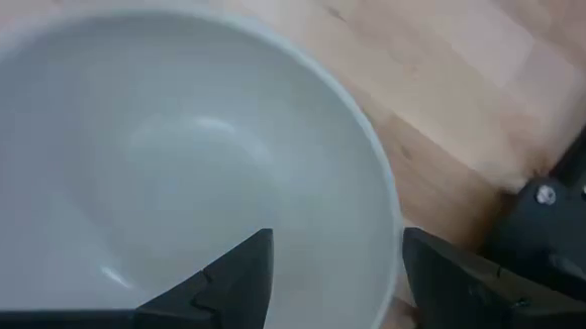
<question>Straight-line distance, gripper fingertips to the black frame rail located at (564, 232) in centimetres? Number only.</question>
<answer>14.1</answer>
